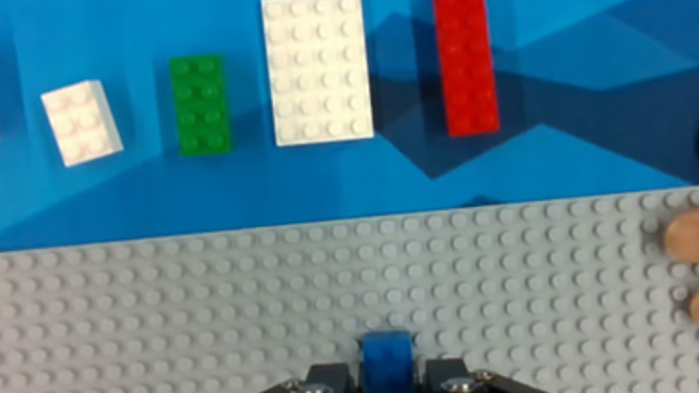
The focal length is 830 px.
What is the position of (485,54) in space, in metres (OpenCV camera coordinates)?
(0.044, -0.045, 0.262)

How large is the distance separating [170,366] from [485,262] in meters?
0.11

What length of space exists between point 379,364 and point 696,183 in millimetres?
122

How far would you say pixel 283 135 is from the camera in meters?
0.27

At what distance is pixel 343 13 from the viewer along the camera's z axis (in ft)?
0.88

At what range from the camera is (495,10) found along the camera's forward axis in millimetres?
268

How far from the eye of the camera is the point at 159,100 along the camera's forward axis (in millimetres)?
278

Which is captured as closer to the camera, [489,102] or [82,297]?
[489,102]

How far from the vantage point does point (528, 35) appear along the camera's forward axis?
0.883 ft

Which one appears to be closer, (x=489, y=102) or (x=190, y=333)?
(x=489, y=102)

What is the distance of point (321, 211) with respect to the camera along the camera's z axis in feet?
0.92

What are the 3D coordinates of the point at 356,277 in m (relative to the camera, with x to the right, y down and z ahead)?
(0.003, 0.027, 0.284)

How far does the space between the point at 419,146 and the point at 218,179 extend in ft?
0.22

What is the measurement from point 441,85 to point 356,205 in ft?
0.16

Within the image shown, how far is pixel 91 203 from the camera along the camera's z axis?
0.28 metres

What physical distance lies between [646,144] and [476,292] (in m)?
0.07

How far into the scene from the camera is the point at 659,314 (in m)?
0.28

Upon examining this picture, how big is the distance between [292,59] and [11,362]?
0.14m

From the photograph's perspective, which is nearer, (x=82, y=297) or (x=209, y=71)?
(x=209, y=71)

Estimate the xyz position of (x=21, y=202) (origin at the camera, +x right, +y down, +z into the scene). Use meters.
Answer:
(-0.109, 0.002, 0.286)

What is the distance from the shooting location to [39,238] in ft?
0.94
